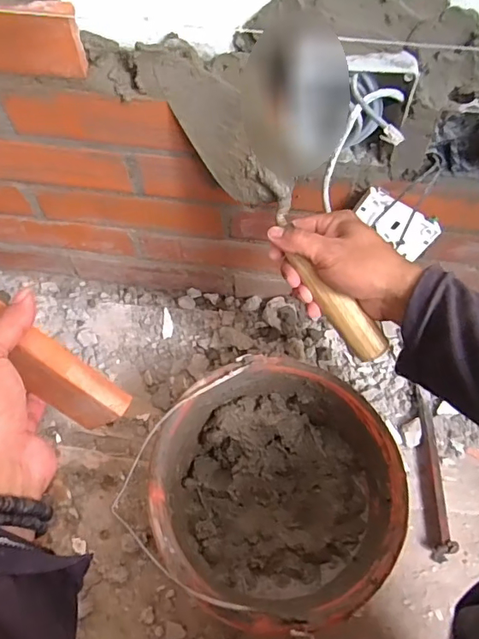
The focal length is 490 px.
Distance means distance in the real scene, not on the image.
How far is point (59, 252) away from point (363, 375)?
46.9 centimetres

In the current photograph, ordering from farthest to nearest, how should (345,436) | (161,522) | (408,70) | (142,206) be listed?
(142,206)
(345,436)
(161,522)
(408,70)

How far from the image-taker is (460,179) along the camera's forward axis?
18.75 inches

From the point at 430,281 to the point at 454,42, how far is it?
197 millimetres

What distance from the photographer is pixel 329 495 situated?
1.639ft

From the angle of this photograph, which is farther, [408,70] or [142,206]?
[142,206]

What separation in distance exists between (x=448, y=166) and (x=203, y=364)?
1.275 feet

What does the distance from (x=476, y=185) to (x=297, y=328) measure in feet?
0.965

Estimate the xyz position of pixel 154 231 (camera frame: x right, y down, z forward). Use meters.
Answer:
(-0.110, -0.113, 0.633)

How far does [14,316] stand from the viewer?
0.965ft

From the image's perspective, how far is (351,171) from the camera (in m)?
0.486

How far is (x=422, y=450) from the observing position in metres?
0.621

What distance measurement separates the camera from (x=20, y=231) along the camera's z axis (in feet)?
2.242

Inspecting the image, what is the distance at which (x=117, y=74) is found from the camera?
0.437 meters

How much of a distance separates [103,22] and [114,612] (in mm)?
604

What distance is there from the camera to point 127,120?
0.471 meters

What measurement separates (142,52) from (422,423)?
52.8cm

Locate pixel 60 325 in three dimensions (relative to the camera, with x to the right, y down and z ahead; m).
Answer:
(-0.262, 0.008, 0.716)

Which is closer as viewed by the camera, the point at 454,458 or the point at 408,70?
the point at 408,70

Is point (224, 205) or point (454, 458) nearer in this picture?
point (224, 205)

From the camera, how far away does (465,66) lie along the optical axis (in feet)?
1.326

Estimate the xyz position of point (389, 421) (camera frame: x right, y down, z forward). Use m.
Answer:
(0.198, 0.134, 0.644)

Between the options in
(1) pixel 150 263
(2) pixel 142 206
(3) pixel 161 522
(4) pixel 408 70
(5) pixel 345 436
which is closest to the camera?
(4) pixel 408 70
